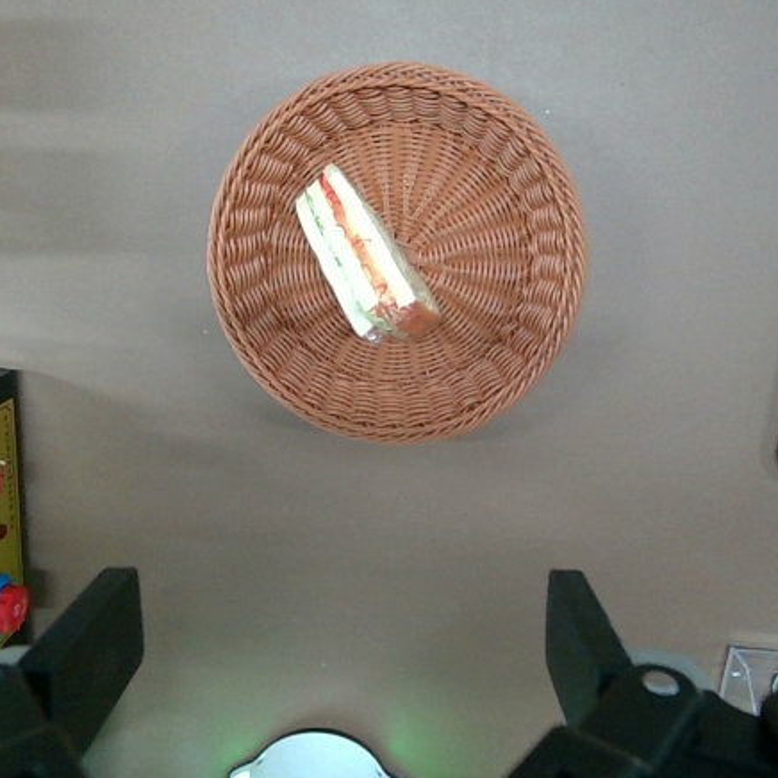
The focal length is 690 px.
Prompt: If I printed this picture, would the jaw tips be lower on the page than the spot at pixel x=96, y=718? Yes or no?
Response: no

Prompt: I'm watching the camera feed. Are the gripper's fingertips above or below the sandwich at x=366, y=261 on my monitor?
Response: below

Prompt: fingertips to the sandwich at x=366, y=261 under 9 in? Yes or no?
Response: no

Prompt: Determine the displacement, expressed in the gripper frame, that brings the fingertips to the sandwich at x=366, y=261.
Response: left 0.4 in, then up 2.6 in, then forward 13.5 in

